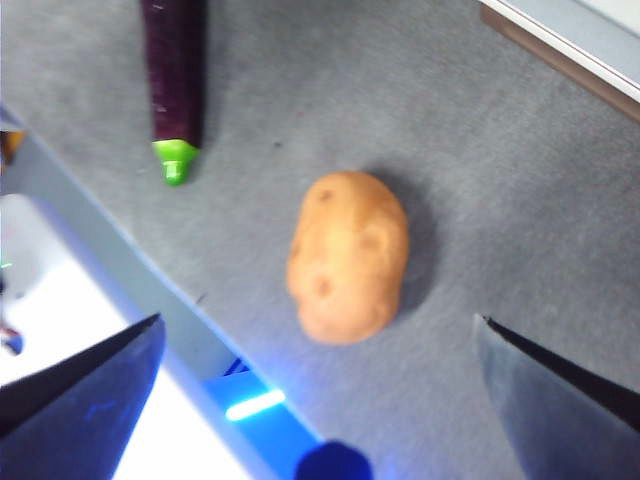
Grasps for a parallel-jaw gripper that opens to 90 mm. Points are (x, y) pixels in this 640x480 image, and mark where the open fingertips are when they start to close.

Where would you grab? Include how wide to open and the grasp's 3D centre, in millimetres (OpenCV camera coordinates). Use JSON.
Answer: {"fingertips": [[288, 244], [427, 270]], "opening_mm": 82, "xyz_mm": [14, 10, 251]}

